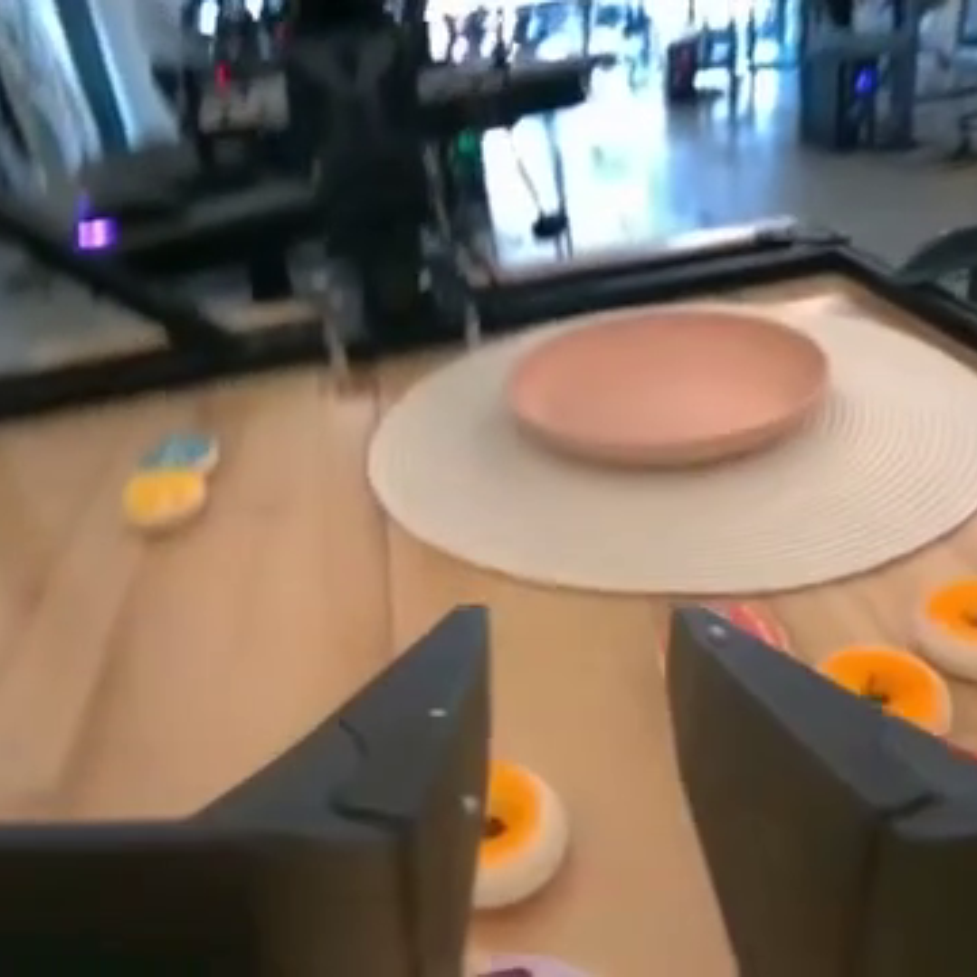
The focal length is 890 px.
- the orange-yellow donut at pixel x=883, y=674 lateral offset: Right by 0.123 m
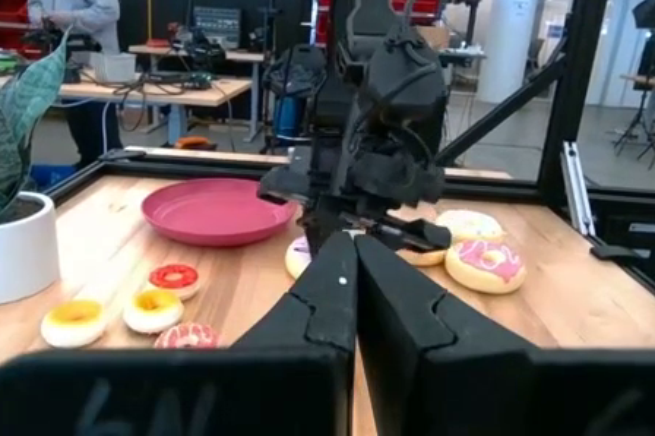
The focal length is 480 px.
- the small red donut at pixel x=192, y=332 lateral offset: Left by 0.105 m
